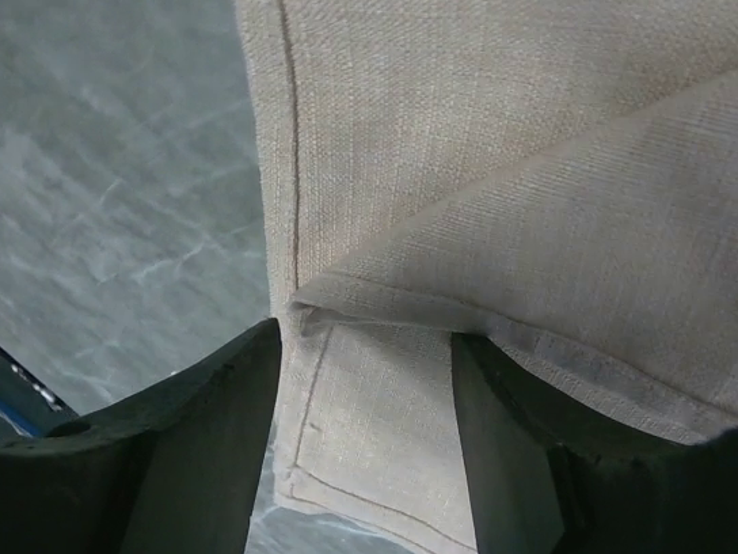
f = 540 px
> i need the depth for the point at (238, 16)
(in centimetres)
12.2 centimeters
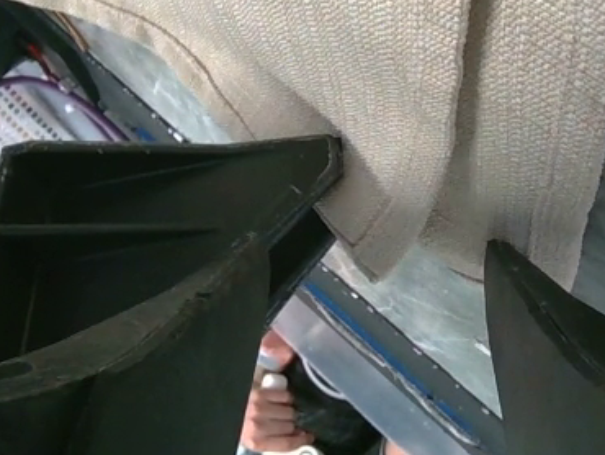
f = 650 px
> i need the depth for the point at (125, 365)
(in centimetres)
8.3 centimeters
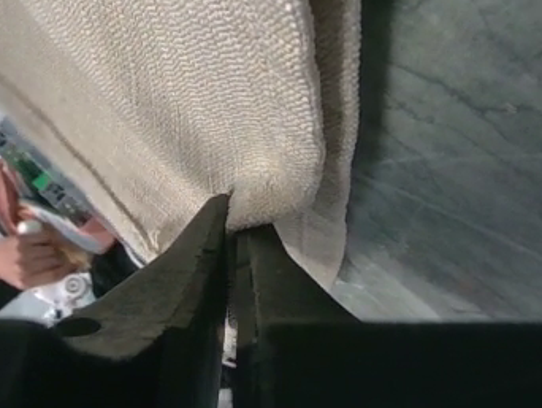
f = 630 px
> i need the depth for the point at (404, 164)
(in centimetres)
9.9 centimeters
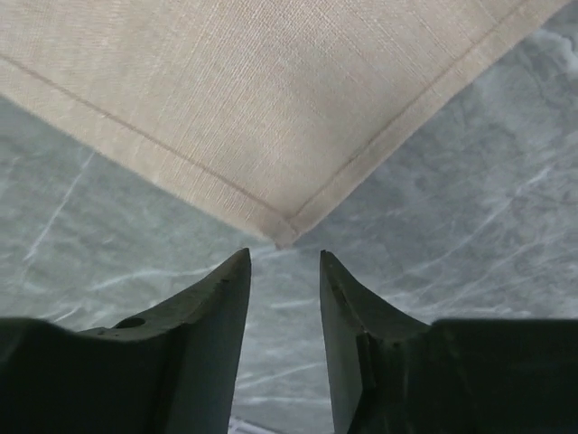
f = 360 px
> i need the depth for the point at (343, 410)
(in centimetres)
8.3 centimeters
